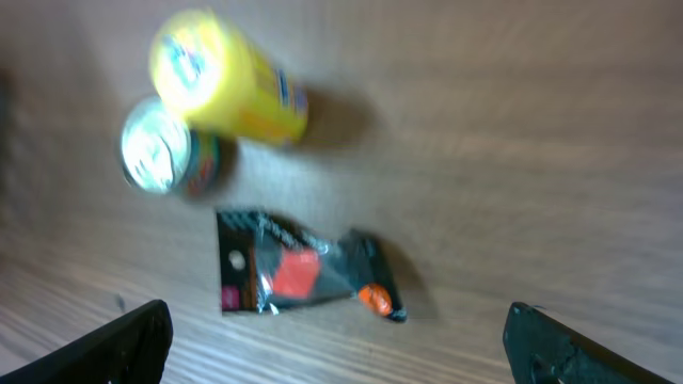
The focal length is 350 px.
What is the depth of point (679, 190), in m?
0.176
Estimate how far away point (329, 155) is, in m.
0.246
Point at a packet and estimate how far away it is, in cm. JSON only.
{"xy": [288, 270], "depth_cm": 22.0}
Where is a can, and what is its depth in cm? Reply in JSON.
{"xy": [221, 85], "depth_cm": 17.2}
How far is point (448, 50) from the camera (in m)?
0.221
